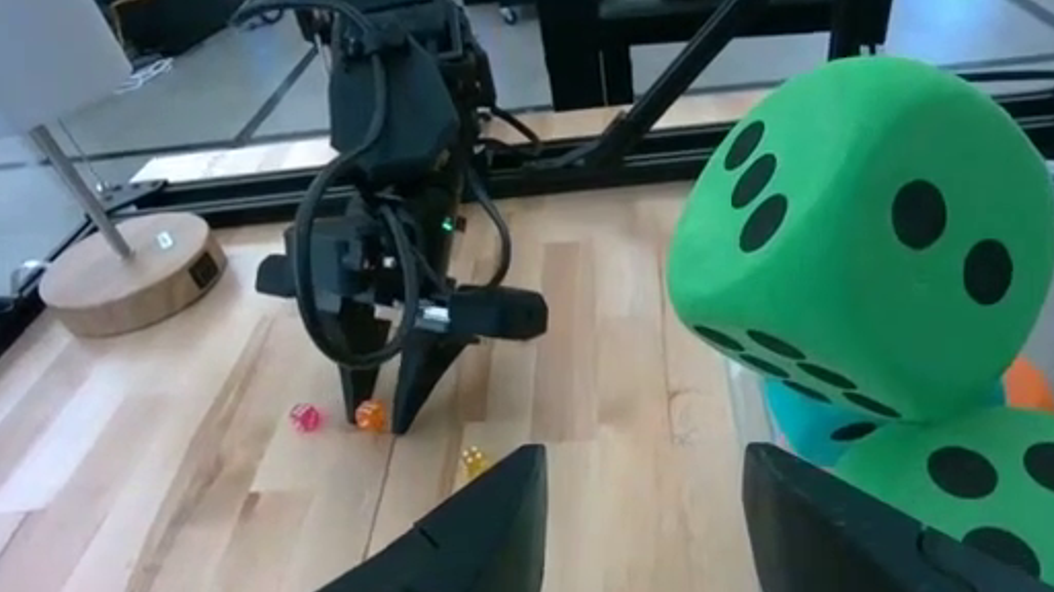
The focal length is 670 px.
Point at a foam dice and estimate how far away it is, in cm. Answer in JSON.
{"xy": [863, 243], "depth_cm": 15.3}
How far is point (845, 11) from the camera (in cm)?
53.5
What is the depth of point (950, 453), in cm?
18.2
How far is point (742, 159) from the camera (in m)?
0.19
